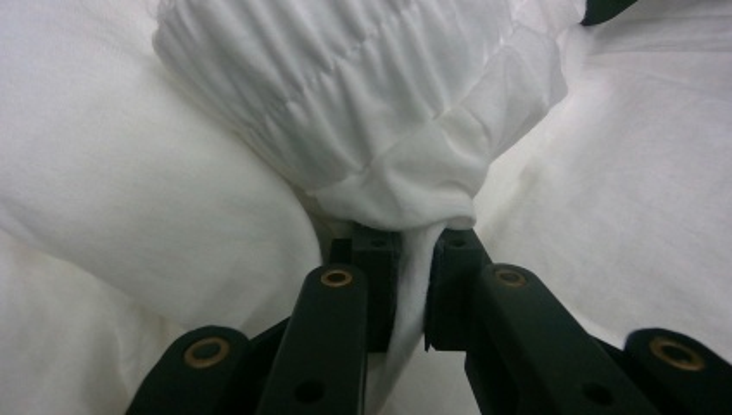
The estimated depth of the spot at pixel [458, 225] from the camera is 0.09m.
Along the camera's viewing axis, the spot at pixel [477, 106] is 0.09m out.
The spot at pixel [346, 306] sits 0.07m from the camera.
